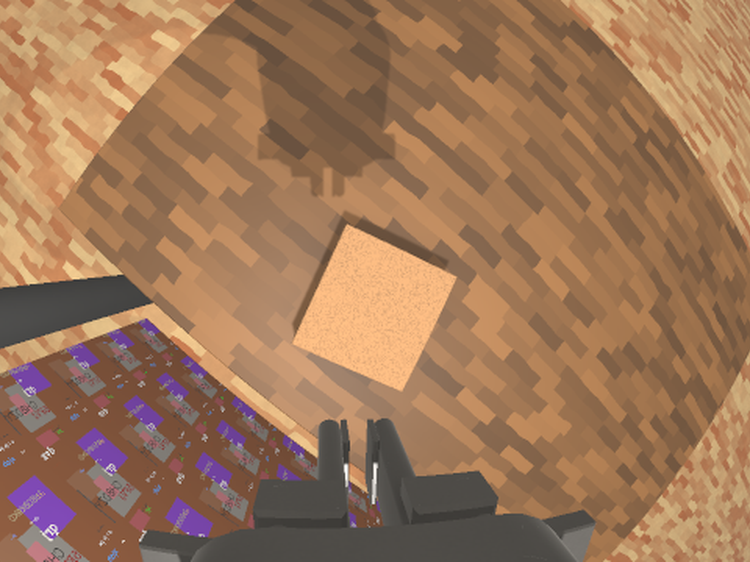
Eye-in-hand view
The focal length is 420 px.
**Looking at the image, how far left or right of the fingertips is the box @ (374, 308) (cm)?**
right 4.1 cm

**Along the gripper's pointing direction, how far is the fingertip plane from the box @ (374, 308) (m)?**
about 0.286 m

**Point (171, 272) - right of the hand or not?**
no

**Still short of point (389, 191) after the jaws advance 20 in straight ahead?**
no

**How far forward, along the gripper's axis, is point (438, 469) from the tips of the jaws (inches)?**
about 13.3 in

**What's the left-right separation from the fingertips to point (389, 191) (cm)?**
right 6.5 cm

